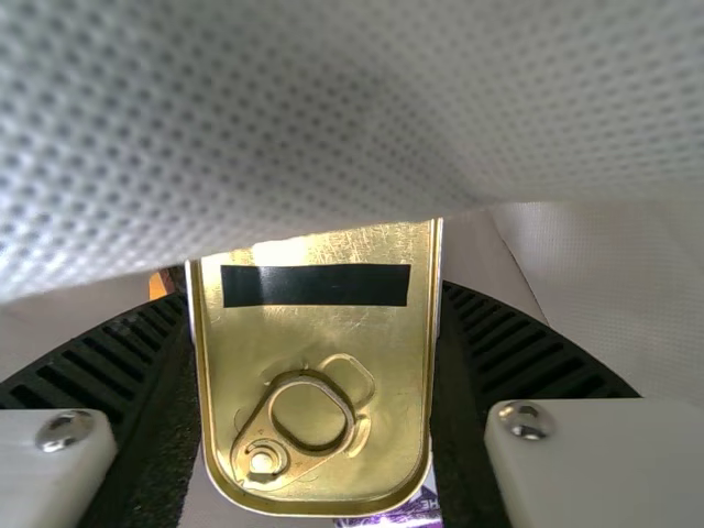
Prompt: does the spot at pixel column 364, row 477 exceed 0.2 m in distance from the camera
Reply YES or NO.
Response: NO

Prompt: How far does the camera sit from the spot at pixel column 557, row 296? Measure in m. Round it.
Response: 0.22

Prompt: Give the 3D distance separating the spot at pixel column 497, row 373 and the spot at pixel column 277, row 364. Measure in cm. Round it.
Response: 5

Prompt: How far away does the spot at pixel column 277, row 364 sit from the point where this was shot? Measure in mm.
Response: 97

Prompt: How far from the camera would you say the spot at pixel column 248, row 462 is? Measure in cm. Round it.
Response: 10

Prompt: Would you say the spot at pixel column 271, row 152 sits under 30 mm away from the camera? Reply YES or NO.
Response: NO

